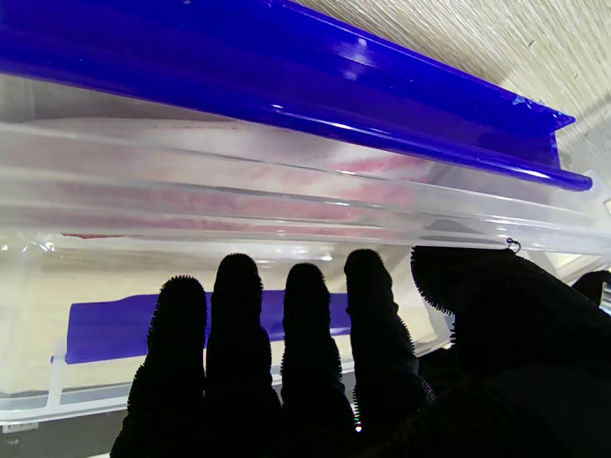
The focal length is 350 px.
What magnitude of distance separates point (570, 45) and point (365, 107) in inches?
3.41

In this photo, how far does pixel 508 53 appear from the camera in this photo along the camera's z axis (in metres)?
0.12

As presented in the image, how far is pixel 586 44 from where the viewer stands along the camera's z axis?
0.12 metres

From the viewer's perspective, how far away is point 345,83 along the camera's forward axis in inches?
3.65

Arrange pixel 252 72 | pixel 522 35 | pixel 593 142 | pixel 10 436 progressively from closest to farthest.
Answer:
pixel 252 72, pixel 522 35, pixel 593 142, pixel 10 436

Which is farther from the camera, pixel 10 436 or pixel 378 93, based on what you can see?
pixel 10 436

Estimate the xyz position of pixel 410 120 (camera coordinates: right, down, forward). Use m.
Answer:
(0.032, -0.033, 0.105)

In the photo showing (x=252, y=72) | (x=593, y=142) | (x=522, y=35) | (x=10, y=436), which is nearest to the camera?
(x=252, y=72)

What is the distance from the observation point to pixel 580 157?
0.18m

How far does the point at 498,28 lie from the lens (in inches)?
4.25

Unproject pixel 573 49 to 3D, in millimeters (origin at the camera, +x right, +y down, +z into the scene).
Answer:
(98, -66, 120)

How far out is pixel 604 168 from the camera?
197 millimetres

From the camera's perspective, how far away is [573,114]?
0.491 feet

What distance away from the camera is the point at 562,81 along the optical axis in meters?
0.13

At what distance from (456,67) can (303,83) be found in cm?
5.2

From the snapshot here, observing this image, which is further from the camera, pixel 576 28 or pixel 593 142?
pixel 593 142

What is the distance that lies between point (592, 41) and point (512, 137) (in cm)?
4.5

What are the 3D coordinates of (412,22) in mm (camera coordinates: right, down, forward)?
(32, -62, 102)

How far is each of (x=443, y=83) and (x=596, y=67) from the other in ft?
0.26

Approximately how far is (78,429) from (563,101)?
472 millimetres

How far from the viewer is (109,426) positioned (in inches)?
14.56

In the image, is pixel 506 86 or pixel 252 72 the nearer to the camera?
pixel 252 72
